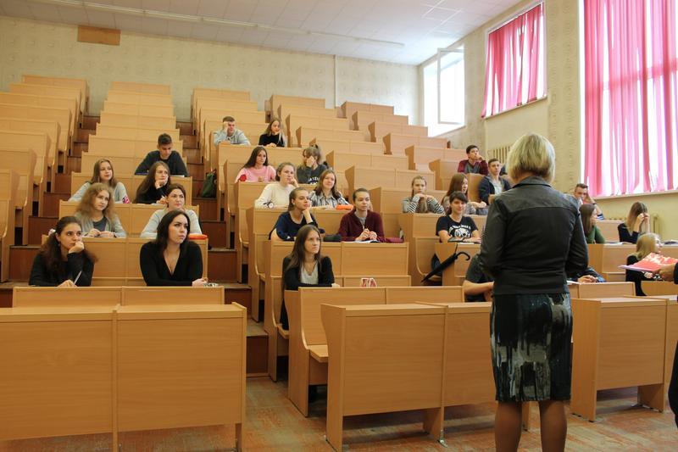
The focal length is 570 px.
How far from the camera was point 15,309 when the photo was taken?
6.75 ft

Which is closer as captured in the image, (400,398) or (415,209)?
(400,398)

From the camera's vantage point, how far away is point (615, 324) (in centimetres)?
262

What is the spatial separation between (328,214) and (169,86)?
185 inches

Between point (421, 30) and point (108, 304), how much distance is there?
680 centimetres

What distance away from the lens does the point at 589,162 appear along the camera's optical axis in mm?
6176

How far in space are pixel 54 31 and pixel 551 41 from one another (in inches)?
262

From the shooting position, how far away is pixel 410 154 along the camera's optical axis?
6699mm

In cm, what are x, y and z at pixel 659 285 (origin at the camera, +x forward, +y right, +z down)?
(343, 193, 36)

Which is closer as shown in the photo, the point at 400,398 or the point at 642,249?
the point at 400,398

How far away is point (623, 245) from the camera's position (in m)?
4.17

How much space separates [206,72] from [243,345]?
7271 mm

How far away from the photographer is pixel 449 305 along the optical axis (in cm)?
236

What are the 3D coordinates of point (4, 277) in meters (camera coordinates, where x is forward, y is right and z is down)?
(3.63, -2.13, 0.33)

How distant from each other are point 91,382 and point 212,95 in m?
6.39

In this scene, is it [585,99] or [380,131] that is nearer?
[585,99]

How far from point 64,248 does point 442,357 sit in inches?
77.9

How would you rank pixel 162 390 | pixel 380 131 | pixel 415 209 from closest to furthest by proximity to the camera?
pixel 162 390
pixel 415 209
pixel 380 131

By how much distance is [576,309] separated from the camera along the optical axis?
2660mm

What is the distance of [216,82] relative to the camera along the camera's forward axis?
8.67 meters

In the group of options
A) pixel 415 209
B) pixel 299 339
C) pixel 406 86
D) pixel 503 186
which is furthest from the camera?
pixel 406 86

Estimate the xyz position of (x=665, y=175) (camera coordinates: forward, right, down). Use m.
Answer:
(5.32, 3.05, -0.47)

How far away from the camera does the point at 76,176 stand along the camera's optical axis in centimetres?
439
